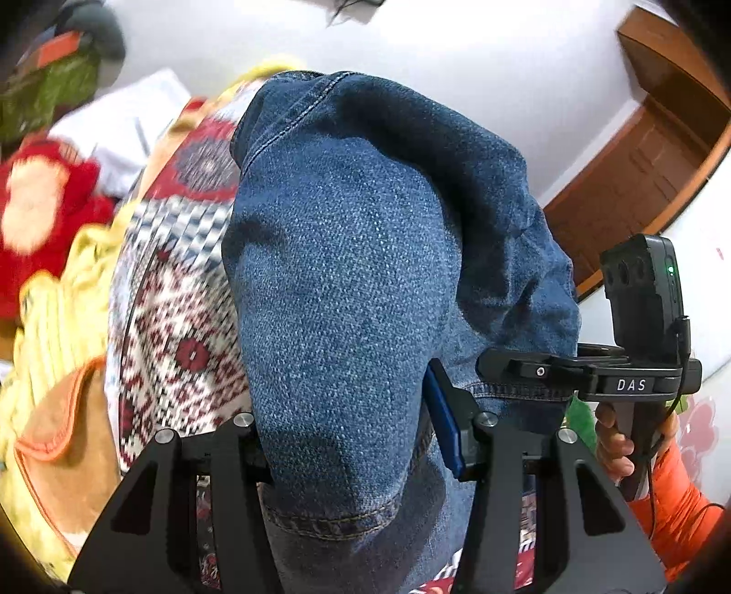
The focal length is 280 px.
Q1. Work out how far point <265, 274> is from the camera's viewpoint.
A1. Point <265, 274> sits about 8.1 cm away.

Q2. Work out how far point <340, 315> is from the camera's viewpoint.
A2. Point <340, 315> sits about 7.6 cm away.

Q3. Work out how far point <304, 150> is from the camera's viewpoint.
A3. Point <304, 150> sits about 8.9 cm away.

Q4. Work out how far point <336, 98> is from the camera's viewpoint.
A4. Point <336, 98> sits about 8.6 cm away.

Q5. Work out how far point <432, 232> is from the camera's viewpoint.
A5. Point <432, 232> sits about 9.1 cm away.

